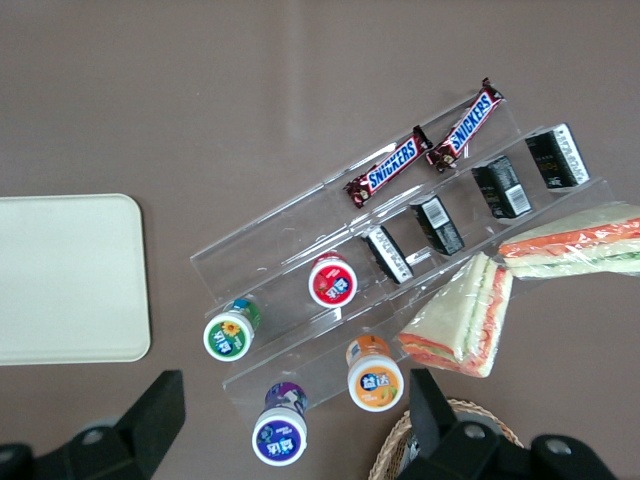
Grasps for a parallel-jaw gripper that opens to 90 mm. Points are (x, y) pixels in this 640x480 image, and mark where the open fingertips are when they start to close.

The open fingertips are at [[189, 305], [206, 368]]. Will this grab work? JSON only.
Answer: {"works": false, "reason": "misses"}

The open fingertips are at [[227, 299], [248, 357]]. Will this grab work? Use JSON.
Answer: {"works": true}

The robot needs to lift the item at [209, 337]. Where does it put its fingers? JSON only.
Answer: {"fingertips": [[208, 311], [258, 347]]}

